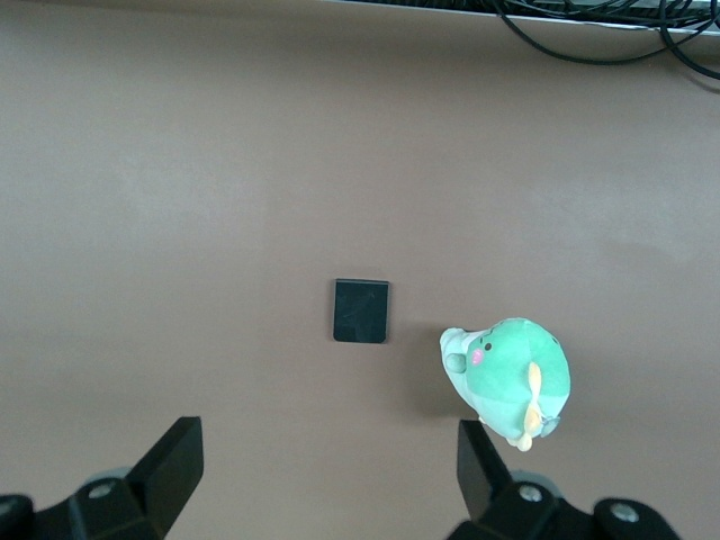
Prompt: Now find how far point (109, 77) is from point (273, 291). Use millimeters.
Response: 368 millimeters

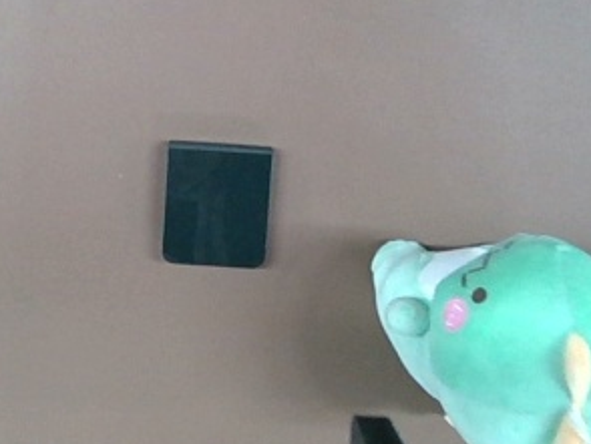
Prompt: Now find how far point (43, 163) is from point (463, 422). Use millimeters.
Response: 313 millimeters

